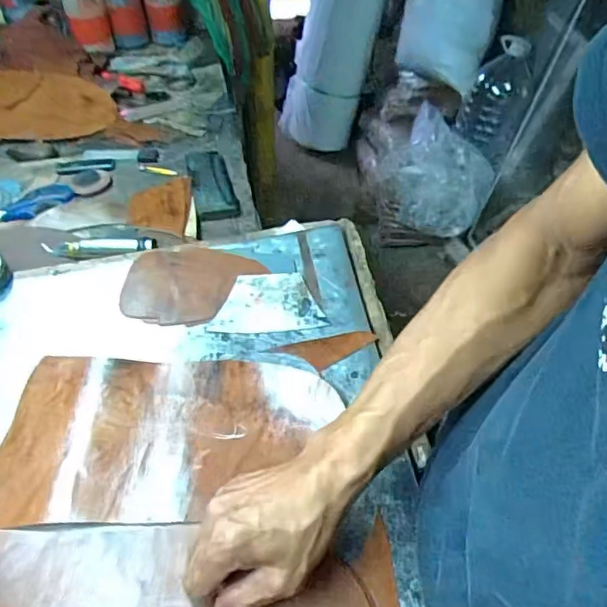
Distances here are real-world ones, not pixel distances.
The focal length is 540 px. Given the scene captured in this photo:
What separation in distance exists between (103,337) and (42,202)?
28.7 centimetres

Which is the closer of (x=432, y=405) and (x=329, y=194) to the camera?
(x=432, y=405)

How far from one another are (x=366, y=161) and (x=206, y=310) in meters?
1.83

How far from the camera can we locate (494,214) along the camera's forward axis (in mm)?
1793

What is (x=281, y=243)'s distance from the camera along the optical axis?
0.63 m

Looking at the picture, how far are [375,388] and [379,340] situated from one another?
169mm

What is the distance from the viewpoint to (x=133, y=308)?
58.8cm

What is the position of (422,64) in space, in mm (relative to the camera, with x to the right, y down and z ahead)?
(417, -840, 1913)

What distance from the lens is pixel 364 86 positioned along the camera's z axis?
2.19 m

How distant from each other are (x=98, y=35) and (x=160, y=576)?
1.01 metres

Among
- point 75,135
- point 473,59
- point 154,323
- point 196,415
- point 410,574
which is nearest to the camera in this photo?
point 410,574

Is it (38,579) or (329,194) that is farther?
(329,194)

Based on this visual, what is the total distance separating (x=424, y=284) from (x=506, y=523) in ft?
5.39

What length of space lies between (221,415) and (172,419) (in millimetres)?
44

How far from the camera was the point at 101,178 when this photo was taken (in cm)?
76.6

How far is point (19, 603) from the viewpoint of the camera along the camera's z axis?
39.4cm

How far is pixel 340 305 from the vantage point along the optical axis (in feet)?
1.88

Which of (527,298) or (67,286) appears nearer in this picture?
(527,298)

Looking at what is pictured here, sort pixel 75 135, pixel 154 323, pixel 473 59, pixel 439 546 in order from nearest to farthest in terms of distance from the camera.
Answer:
pixel 439 546, pixel 154 323, pixel 75 135, pixel 473 59

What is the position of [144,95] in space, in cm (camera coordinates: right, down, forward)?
(-28.5, -37.2, 97.2)

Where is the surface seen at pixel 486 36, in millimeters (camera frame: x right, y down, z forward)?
(605, -884, 1803)

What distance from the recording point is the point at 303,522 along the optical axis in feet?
1.14

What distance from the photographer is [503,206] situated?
5.960ft
